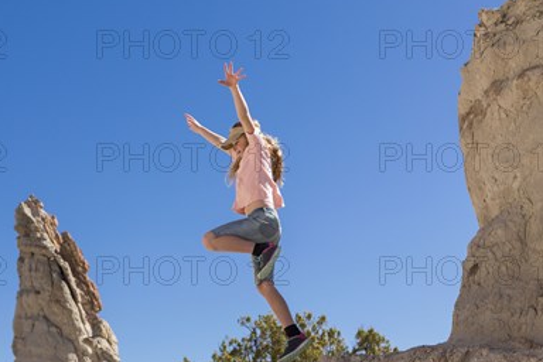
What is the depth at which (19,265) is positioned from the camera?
3216cm

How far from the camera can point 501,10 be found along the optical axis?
11008mm

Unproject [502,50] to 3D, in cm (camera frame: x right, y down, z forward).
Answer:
(289, -163, 1056)

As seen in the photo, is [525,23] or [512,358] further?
[525,23]

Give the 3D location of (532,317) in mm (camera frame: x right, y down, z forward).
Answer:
(2751, 1443, 8879)

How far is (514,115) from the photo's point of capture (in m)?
10.2

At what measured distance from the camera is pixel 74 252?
3492cm

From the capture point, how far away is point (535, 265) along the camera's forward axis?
9.24 m

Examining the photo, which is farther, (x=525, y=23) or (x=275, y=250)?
(x=525, y=23)

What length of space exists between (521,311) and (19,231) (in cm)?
2749

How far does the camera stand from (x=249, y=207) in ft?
27.3

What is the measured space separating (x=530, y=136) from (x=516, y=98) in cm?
55

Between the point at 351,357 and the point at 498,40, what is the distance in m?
4.53

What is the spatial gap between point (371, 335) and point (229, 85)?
14352 millimetres

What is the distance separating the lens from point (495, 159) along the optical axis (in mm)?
10303

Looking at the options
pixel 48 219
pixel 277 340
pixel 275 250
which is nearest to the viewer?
pixel 275 250

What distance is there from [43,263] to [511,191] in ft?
83.7

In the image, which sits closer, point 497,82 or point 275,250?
point 275,250

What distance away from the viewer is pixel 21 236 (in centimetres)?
3299

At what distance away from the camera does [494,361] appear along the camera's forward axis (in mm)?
8387

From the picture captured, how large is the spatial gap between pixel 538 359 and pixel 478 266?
1398 millimetres

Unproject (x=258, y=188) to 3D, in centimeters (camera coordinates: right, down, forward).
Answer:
(-14, 8, 829)

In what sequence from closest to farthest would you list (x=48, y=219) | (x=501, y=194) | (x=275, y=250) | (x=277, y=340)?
(x=275, y=250), (x=501, y=194), (x=277, y=340), (x=48, y=219)
